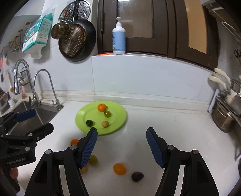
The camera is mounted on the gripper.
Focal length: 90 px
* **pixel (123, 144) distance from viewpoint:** 0.284 m
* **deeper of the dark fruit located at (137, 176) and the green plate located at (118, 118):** the green plate
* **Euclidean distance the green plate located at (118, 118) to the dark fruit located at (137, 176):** 0.235 m
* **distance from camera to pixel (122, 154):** 0.252 m
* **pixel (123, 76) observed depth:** 0.420 m
